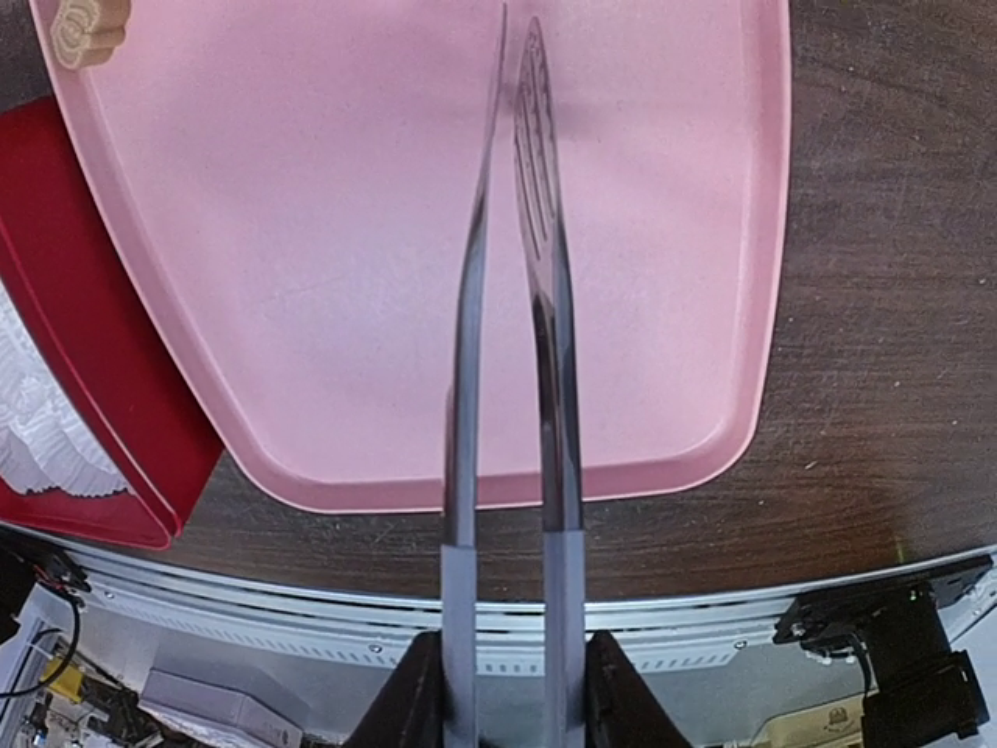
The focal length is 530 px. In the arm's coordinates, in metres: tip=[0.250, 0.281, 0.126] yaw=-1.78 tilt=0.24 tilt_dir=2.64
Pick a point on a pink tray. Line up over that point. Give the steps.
Pink tray: pixel (278, 151)
Spot straight below the gripper: (533, 333)
Gap right in the picture ≈ -0.079 m
Gap up in the picture ≈ 0.067 m
Picture right, in the arm's axes = (cos(yaw), sin(yaw)) = (cos(-1.78), sin(-1.78)) = (-0.208, -0.978)
Picture up, in the arm's axes = (-sin(yaw), cos(yaw)) = (0.978, -0.208)
Move = gap right · picture right + gap up · picture up = -0.079 · (-0.208, -0.978) + 0.067 · (0.978, -0.208) = (0.082, 0.063) m
Target = tip + move = (0.250, 0.281) + (0.082, 0.063) = (0.332, 0.344) m
Length of the move = √(0.082² + 0.063²) = 0.103 m
Lined up already (within 0.02 m)? 0.103 ≥ 0.02, so no
